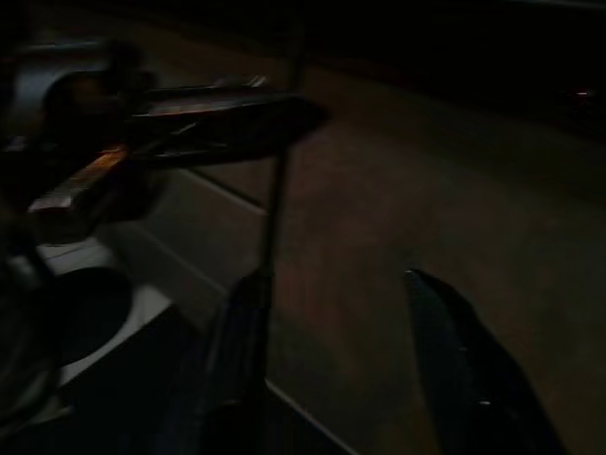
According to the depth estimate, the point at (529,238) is 10.6 inches from the camera.
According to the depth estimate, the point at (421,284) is 4.2 inches from the camera.
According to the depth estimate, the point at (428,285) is 4.0 inches from the camera.
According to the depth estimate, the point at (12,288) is 31.2 inches from the camera.
